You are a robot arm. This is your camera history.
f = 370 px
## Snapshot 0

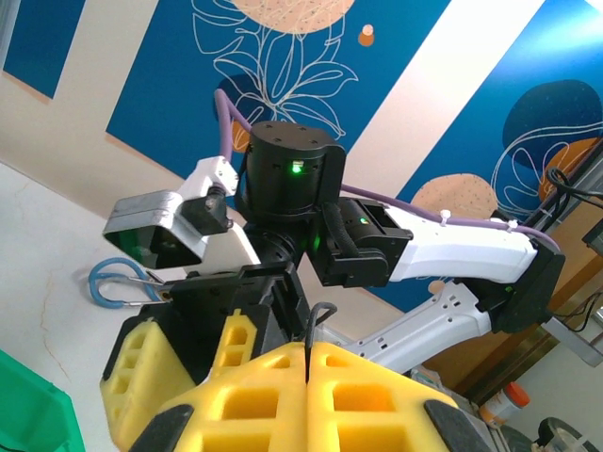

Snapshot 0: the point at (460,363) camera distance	106.0 centimeters.
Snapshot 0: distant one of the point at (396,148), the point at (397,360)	The point at (396,148).
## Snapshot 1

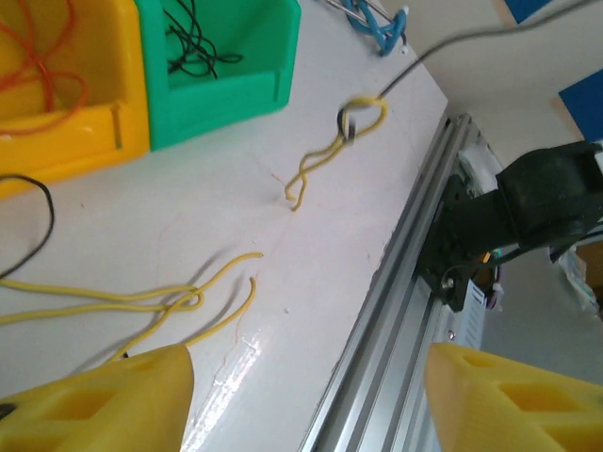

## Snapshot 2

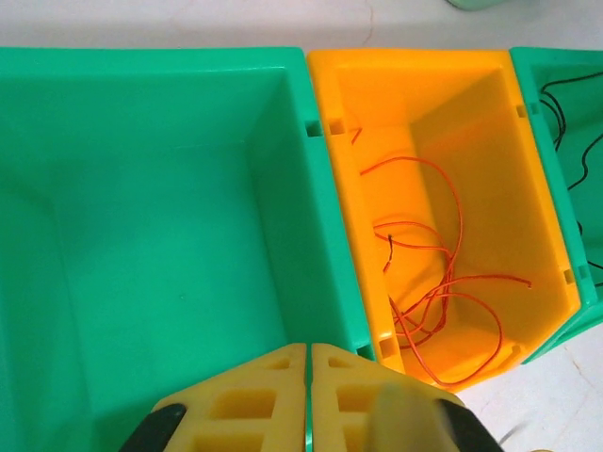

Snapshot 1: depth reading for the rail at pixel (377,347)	29.1 centimeters.
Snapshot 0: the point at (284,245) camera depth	27.9 centimeters.
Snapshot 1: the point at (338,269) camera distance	29.0 centimeters.
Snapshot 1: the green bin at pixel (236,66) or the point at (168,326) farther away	The green bin at pixel (236,66).
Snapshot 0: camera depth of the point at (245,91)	66.7 centimeters.
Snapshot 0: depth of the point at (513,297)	41.7 centimeters.
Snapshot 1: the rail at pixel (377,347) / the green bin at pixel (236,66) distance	23.8 centimeters.
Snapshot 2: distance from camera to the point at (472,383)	19.5 centimeters.
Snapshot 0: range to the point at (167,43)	65.1 centimeters.
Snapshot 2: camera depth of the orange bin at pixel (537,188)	18.8 centimeters.
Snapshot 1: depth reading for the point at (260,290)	23.6 centimeters.
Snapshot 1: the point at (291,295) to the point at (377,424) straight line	11.2 centimeters.
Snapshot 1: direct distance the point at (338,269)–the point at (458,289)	16.5 centimeters.
